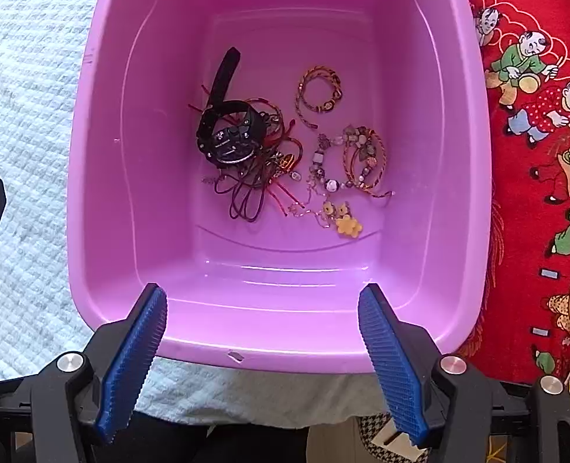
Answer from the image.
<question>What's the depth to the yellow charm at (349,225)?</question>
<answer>14.4 in</answer>
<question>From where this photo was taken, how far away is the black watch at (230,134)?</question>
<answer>12.4 in</answer>
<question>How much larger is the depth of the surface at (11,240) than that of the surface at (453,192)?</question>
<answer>7.4 in</answer>
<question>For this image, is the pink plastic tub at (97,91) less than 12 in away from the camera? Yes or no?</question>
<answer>Yes</answer>
